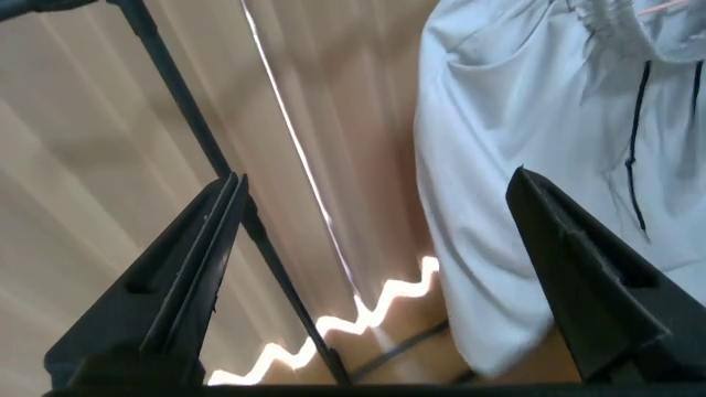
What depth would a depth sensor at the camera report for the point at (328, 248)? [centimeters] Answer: 94
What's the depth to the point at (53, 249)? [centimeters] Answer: 66
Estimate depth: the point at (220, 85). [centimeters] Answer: 63
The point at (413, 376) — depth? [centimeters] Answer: 104
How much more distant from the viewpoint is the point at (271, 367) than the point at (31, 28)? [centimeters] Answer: 66
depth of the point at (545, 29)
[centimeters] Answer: 33
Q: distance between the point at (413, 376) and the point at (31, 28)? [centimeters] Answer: 112
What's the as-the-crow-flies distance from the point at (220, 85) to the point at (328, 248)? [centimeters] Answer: 49
